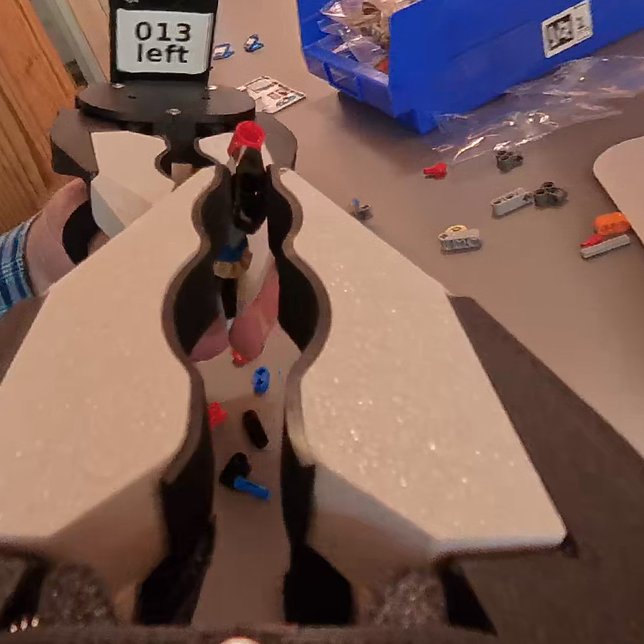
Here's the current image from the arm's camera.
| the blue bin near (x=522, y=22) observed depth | 47.8 centimetres |
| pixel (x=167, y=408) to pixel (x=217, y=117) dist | 18.8 centimetres |
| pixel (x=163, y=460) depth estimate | 7.2 centimetres |
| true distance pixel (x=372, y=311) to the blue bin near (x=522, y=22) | 46.7 centimetres |
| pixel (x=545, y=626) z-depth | 6.4 centimetres |
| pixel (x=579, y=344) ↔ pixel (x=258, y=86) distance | 57.1 centimetres |
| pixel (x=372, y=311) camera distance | 9.4 centimetres |
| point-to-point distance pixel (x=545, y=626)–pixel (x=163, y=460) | 3.9 centimetres |
